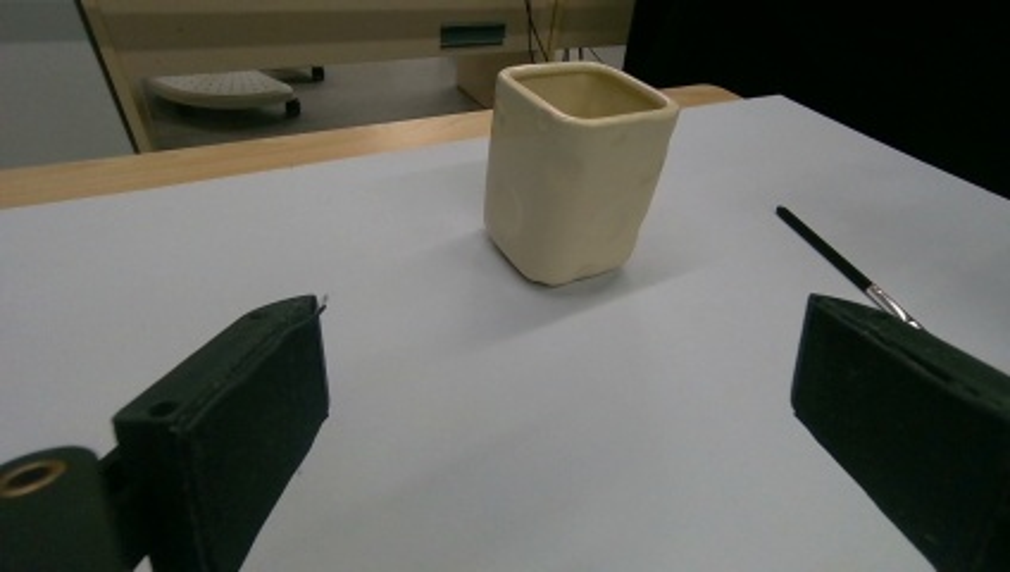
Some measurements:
How wide do my fingers need to spread to hold the cup? Give it in cm. Format: JSON Answer: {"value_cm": 9.4}
I'd like the distance from the camera to the pen. Give it in cm. Format: JSON Answer: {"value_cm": 34.8}
Camera distance of the cup? Give it in cm. Format: JSON Answer: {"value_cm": 24.0}
